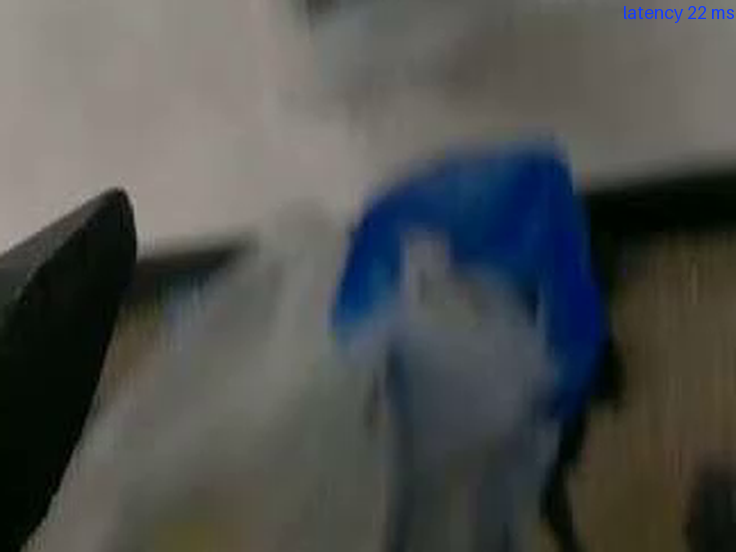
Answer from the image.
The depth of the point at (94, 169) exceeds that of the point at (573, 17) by 298 mm.
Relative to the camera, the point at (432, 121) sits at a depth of 478 mm.
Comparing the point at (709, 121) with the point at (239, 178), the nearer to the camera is the point at (709, 121).
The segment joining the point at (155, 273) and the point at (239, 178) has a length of 172 mm.
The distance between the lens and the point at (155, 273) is 793 mm.
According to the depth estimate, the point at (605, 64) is 459 mm from the camera.
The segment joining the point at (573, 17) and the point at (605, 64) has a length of 32 mm.
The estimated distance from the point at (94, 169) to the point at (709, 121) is 571 mm.
